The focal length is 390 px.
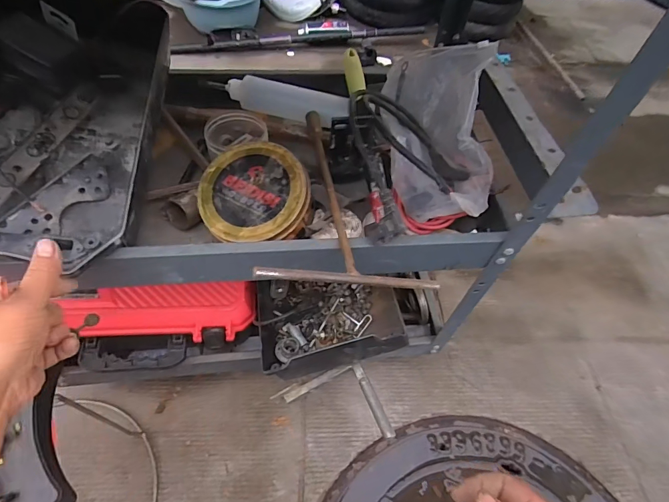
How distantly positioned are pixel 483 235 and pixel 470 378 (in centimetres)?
45.8

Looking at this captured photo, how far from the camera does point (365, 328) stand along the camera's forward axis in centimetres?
62.9

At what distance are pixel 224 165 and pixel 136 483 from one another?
0.553 meters

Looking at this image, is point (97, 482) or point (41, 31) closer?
point (41, 31)

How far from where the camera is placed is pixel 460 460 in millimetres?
700

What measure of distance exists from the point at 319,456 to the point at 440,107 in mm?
600

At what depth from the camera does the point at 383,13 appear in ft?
5.139

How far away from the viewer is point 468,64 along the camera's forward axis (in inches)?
19.57

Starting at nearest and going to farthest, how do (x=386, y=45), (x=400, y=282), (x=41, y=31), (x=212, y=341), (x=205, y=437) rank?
(x=400, y=282) → (x=41, y=31) → (x=212, y=341) → (x=205, y=437) → (x=386, y=45)

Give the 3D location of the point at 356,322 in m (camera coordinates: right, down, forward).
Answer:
(0.036, 0.115, 0.630)

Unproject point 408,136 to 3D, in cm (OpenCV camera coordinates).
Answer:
(10.0, -15.5, 52.7)

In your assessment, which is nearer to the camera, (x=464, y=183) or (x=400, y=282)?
(x=400, y=282)

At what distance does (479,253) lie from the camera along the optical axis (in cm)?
45.1

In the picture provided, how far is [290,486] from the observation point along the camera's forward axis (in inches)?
25.69

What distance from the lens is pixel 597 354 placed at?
2.819 ft

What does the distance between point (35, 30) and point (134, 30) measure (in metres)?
0.106

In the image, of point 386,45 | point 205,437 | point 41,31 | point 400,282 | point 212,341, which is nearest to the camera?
point 400,282

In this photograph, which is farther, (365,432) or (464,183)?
(365,432)

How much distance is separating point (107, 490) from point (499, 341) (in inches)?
30.82

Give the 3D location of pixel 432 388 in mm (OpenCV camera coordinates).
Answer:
(197, 275, 779)

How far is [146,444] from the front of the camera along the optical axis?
671 mm

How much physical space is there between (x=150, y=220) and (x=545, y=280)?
86.0 centimetres

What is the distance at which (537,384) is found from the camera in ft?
2.625
